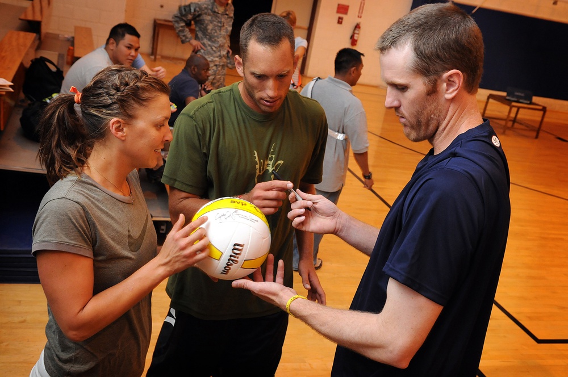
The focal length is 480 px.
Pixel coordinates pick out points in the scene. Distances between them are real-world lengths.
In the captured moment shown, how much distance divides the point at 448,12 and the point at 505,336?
3309 millimetres

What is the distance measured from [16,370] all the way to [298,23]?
12.1 meters

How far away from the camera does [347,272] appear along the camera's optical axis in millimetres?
4438

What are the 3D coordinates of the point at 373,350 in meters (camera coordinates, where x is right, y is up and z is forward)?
(0.25, -0.45, 1.33)

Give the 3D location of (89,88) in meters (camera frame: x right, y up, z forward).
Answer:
(-0.67, 0.34, 1.64)

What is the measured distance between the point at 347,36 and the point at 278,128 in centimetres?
1218

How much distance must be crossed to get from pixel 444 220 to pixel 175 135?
3.86 ft

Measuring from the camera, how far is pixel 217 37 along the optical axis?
669 cm

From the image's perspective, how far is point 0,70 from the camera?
4359mm

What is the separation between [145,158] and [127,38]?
3672 millimetres

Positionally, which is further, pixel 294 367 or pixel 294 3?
pixel 294 3

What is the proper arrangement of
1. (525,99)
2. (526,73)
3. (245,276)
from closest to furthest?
(245,276) < (525,99) < (526,73)

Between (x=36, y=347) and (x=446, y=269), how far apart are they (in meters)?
2.67

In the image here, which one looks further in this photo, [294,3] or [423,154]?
[294,3]

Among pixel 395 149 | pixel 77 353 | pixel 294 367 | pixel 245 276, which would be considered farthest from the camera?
pixel 395 149

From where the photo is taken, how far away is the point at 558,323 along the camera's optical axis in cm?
417

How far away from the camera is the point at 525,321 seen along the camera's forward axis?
4.12 metres

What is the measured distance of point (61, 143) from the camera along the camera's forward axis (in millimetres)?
1622

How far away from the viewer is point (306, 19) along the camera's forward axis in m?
13.3

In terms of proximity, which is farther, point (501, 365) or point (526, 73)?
point (526, 73)

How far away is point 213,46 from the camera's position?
6.66 metres

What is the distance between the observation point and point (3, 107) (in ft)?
13.2

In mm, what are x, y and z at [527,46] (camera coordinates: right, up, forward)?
(7028, 4099, 13812)
